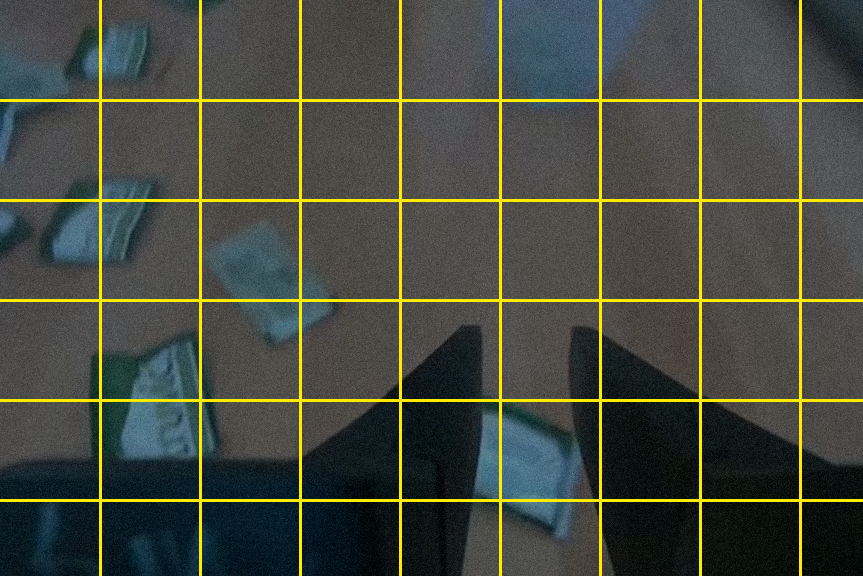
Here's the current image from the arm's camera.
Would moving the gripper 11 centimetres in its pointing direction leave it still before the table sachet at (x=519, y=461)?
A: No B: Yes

A

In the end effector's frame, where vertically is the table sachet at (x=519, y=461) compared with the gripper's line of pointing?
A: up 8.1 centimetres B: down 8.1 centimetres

B

